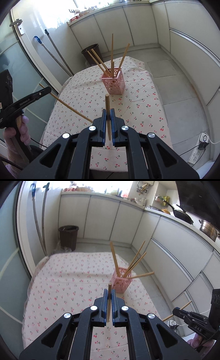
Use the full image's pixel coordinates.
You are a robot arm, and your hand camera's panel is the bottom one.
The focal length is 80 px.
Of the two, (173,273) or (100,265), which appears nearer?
(100,265)

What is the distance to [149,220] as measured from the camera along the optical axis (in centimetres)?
92.0

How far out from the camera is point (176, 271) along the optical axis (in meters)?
0.621

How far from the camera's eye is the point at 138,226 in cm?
118.5

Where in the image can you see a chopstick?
(186, 305)

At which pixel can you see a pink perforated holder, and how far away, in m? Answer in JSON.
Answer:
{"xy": [121, 283], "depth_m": 0.354}

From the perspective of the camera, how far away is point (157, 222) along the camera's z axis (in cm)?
80.3

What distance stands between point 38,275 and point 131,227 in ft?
4.332

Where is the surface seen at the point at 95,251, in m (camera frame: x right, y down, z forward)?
(-0.202, -0.264, 1.127)

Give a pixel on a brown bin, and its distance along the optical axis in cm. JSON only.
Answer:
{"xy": [69, 236], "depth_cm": 81.8}

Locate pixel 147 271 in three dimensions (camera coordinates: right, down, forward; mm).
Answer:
(505, 13, 1073)

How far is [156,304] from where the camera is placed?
2.302 ft

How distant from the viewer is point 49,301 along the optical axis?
272 mm

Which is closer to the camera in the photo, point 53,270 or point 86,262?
point 53,270

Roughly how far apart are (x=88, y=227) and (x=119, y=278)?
3.377ft

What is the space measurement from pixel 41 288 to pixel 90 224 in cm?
103.8

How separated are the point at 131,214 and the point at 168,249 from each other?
747mm

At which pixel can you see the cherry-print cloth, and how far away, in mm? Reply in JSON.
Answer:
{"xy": [61, 285], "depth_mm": 349}

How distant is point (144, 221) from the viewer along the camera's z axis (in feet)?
3.363

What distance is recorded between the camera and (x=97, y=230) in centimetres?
112.3

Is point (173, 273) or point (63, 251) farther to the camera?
point (63, 251)
